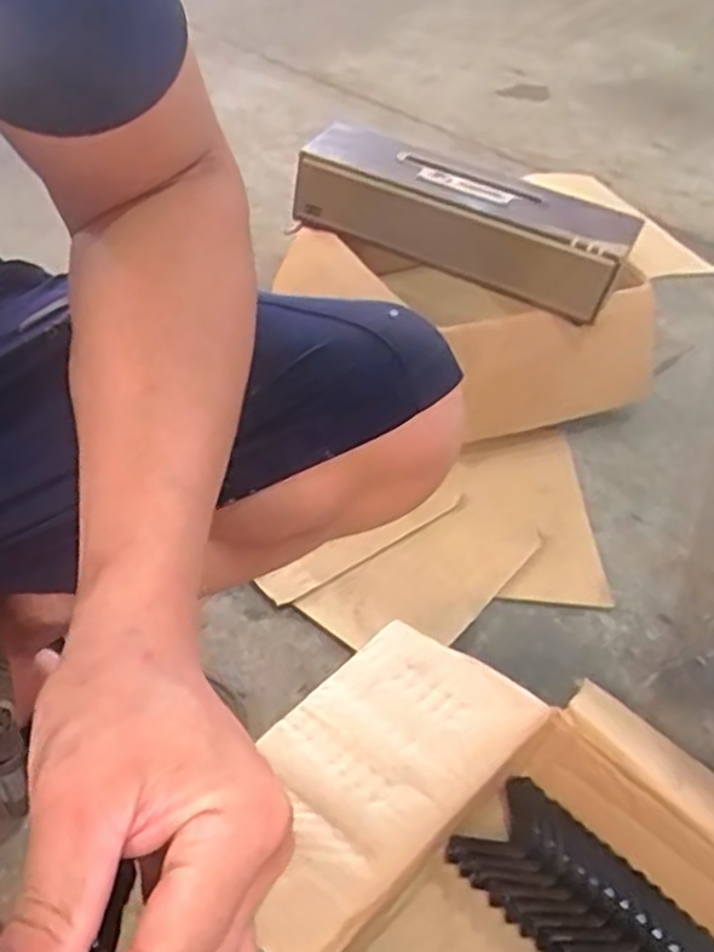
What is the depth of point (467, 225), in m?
0.886
